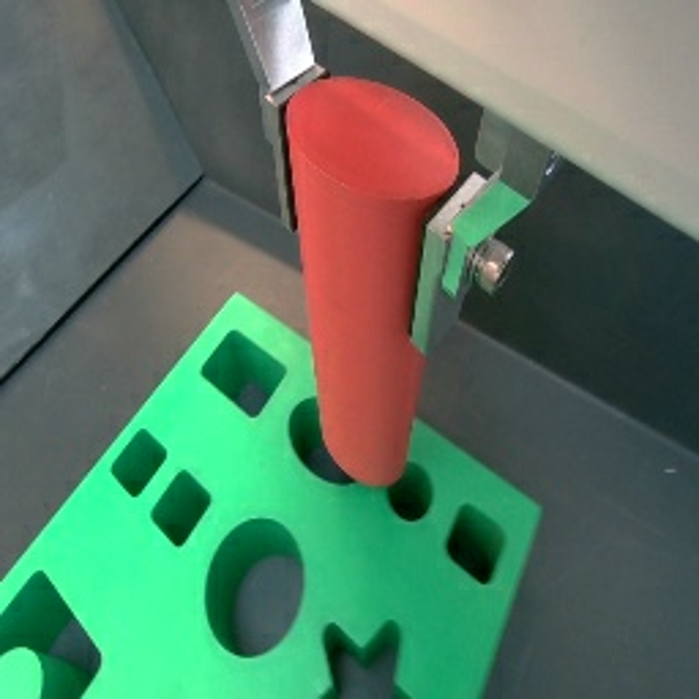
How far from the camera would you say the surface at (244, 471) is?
0.249 meters, roughly.
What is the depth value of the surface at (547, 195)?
The surface at (547, 195) sits about 0.267 meters away.
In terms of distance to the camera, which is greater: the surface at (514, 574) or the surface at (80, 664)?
The surface at (80, 664) lies farther out.
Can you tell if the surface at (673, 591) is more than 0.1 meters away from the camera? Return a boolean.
true
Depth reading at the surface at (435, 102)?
About 0.266 meters.
